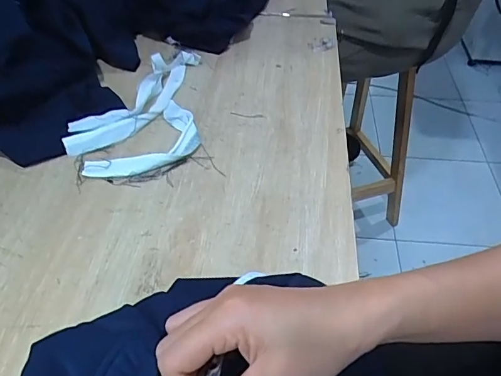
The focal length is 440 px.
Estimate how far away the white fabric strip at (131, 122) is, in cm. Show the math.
Edge pixels: (72, 156), (196, 53)
Physical span ≈ 20.6 cm
Span in pixels = √((196 − 72)² + (156 − 53)²) = 161 px
Depth = focal length × physical span / span in pixels = 440 × 20.6 / 161 = 56.3 cm
